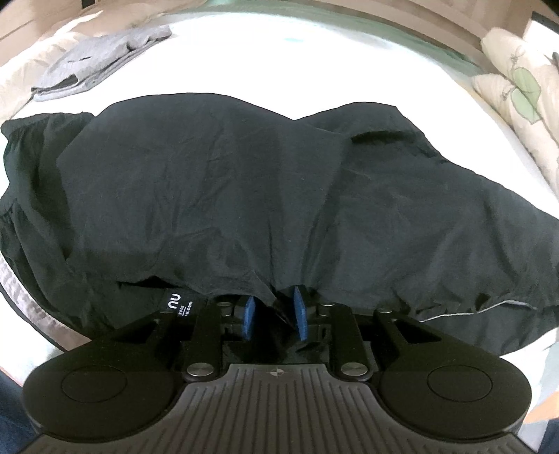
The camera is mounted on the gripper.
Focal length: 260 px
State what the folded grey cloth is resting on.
The folded grey cloth is resting on the pale, bed-like surface.

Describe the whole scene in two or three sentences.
A large black piece of clothing lies loosely bunched across a pale surface that looks like a bed. A small folded grey cloth item sits in the upper left, and a cream, padded-looking item with a green patch is at the right edge. The dark gripper reaches in from the bottom of the view.

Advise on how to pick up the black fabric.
Pinch a raised fold gently and lift slowly so that the soft cloth doesn't snag or slip.

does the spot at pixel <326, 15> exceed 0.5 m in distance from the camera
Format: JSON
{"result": true}

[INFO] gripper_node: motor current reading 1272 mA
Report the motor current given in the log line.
The motor current is 1272 mA.

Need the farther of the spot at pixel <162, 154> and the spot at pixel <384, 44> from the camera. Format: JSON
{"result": "spot at pixel <384, 44>"}

